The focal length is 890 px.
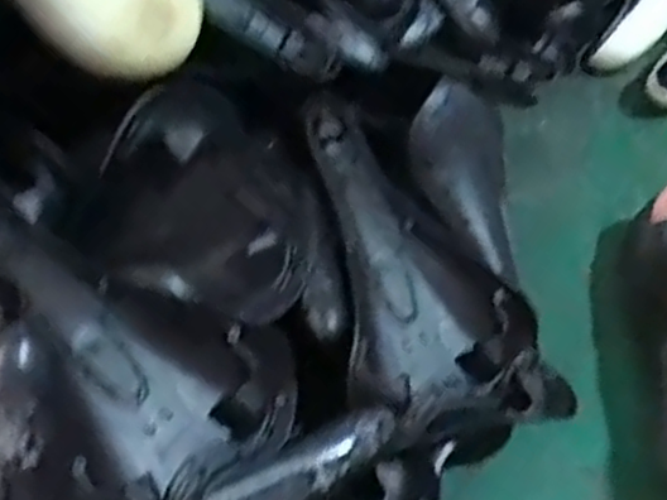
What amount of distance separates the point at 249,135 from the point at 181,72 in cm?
6.2

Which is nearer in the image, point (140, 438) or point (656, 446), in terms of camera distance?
point (140, 438)

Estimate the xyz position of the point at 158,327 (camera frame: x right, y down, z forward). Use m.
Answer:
(-0.104, 0.046, 0.529)

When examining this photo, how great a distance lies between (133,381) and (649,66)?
1.908ft

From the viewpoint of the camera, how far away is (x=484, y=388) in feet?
2.044

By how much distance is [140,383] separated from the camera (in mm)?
519

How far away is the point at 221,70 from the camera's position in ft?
1.987

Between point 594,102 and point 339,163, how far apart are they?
32.5 cm

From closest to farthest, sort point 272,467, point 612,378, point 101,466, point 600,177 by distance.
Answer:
point 101,466 < point 272,467 < point 612,378 < point 600,177

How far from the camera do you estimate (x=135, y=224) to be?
0.579m

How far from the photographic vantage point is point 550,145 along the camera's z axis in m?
0.819

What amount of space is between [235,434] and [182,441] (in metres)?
0.032

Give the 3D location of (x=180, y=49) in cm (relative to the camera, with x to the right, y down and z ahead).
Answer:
(-9.7, -12.6, 56.2)

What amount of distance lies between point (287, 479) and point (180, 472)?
0.066 m

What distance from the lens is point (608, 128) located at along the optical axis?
0.839m

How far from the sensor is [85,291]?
0.525m

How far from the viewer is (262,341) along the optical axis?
1.766ft

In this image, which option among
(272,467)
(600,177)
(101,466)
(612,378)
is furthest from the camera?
(600,177)

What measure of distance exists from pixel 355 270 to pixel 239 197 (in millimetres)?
103

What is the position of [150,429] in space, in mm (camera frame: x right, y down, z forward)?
(-106, 105, 518)

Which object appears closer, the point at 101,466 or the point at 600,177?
the point at 101,466

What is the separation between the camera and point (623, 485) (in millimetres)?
640

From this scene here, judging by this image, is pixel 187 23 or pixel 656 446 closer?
pixel 187 23
